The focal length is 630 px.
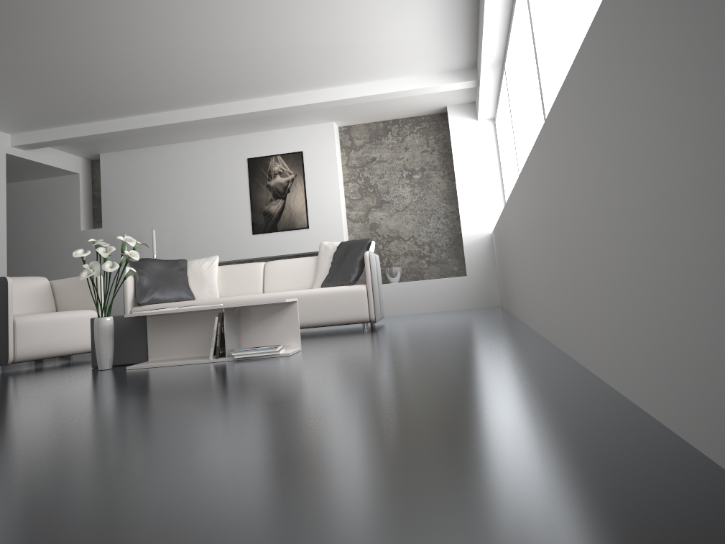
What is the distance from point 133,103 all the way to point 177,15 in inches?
86.7

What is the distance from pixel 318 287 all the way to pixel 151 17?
2.73 m

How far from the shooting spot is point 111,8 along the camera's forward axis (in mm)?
4379

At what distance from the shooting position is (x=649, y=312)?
127cm

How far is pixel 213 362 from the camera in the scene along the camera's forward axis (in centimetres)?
368

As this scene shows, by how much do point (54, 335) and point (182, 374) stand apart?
81.3 inches

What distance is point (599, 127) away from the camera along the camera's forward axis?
146 cm

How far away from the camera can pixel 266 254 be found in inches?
317

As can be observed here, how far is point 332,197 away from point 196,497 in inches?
273

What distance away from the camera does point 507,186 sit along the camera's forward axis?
7515mm

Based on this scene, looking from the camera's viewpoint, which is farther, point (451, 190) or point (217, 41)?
point (451, 190)

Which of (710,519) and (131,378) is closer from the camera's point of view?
(710,519)

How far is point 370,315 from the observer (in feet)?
17.8

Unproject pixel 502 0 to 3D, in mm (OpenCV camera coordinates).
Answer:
(996, -1921, 4298)

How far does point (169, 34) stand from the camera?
4.89 meters

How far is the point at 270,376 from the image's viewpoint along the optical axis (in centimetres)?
275

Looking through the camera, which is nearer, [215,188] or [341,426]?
[341,426]

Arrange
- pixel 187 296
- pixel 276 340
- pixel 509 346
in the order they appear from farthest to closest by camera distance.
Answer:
1. pixel 187 296
2. pixel 276 340
3. pixel 509 346

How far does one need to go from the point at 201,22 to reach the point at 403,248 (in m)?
4.10

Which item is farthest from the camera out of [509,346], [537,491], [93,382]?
[93,382]

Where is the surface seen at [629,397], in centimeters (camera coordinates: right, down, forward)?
(64, 29, 155)

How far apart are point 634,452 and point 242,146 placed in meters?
7.55

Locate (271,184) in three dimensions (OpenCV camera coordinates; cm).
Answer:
(-116, -113, 806)
